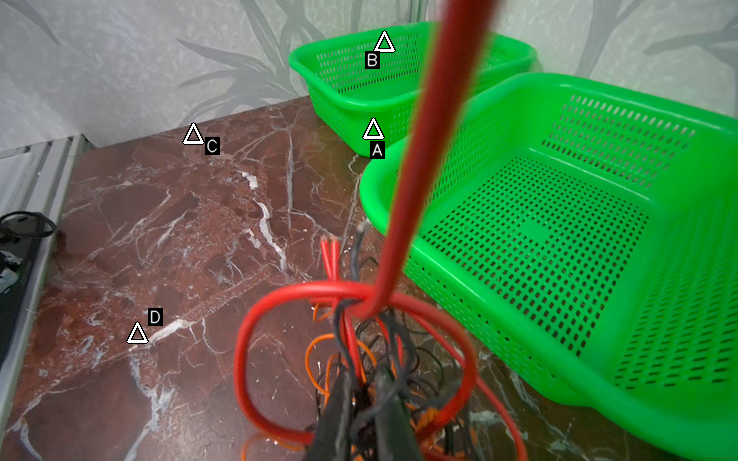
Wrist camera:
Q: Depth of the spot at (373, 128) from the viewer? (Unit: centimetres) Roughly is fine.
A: It's about 35 centimeters away.
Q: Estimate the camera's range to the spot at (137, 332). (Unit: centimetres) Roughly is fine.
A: Its depth is about 24 centimeters.
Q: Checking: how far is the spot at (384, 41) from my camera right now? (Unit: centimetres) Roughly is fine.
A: 52 centimeters from the camera.
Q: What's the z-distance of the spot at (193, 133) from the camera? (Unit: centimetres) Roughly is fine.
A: The depth is 47 centimeters.
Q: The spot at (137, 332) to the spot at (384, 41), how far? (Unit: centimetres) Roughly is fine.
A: I get 59 centimeters.
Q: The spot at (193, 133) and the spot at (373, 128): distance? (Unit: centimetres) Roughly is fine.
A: They're about 35 centimeters apart.
